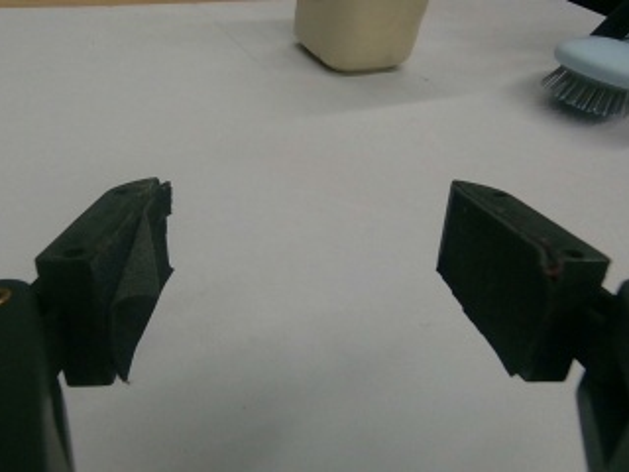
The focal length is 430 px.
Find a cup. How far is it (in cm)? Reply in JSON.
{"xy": [358, 32], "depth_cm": 30.5}
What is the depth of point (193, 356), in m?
0.146
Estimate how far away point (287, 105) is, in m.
0.285
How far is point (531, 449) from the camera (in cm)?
13.8
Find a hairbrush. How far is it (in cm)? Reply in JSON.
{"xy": [606, 65], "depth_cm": 29.7}
